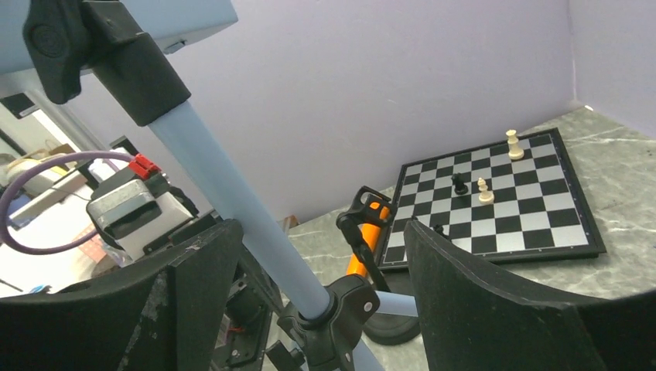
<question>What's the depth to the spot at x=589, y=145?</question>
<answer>587 mm.</answer>
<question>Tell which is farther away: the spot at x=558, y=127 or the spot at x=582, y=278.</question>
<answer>The spot at x=558, y=127.</answer>
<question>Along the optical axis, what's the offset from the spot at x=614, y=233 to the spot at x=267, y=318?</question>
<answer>174 mm.</answer>
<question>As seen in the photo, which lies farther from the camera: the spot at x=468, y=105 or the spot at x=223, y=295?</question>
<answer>The spot at x=468, y=105.</answer>
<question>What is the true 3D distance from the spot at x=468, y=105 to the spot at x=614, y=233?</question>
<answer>383 mm.</answer>
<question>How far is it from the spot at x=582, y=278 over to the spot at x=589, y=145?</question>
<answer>293 mm.</answer>
